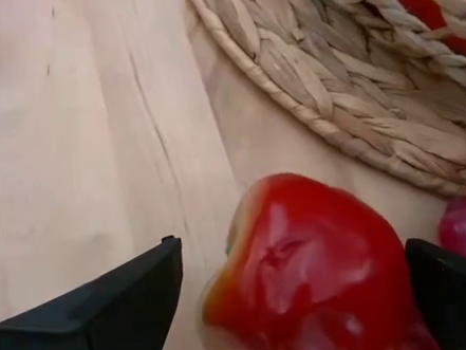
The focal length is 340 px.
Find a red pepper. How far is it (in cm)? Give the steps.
Pixel: (312, 278)
Endpoints: (232, 250), (411, 320)
Size in the image = sqrt((411 - 232)^2 + (320 - 250)^2) = 192 px
Actual size ≈ 5.2 cm
Depth = focal length * actual size / size in the image = 340 * 5.2 / 192 = 9.2 cm
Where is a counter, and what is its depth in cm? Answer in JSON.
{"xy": [58, 136], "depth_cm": 14.8}
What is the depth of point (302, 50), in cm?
16.2
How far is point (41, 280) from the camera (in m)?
0.128
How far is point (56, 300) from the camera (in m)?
0.065
